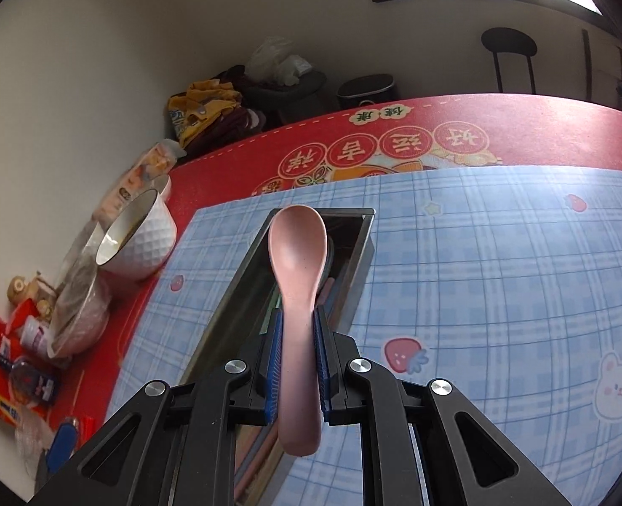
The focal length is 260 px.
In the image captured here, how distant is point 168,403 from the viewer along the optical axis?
6.0cm

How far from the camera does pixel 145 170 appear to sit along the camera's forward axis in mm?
545

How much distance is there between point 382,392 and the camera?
2.61 inches

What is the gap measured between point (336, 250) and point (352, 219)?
0.04 metres

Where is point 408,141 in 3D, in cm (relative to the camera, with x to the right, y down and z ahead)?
(12.1, -13.6, 28.5)

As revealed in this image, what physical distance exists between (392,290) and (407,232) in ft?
0.18

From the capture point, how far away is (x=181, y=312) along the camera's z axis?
258 millimetres

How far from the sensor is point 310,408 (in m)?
0.09

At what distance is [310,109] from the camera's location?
964mm

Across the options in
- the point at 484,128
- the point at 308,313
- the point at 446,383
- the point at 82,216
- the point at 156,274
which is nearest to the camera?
the point at 446,383

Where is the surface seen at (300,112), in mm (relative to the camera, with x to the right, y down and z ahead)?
(-36, -567, 944)

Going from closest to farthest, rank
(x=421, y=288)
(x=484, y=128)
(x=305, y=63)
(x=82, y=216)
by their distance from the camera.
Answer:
1. (x=421, y=288)
2. (x=484, y=128)
3. (x=82, y=216)
4. (x=305, y=63)

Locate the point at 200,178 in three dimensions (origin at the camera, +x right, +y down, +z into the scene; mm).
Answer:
(-215, -145, 462)

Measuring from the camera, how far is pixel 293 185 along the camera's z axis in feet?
1.03

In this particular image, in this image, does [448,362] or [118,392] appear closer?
[448,362]

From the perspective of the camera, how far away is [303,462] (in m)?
0.13

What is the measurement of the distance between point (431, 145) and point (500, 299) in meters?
0.20

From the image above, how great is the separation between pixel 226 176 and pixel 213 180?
0.109 ft

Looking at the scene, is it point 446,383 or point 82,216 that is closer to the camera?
point 446,383

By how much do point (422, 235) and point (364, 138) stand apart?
0.611ft

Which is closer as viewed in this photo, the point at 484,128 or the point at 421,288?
the point at 421,288

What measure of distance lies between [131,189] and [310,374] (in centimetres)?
64.3

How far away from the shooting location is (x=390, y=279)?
0.623 feet
